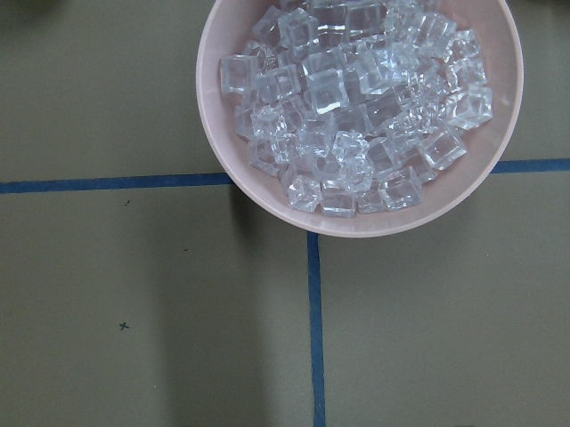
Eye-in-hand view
depth to the surface at (x=256, y=176)	29 centimeters
larger camera distance the surface at (x=438, y=158) or the surface at (x=170, y=279)	the surface at (x=170, y=279)
the surface at (x=418, y=71) camera distance	29 centimeters
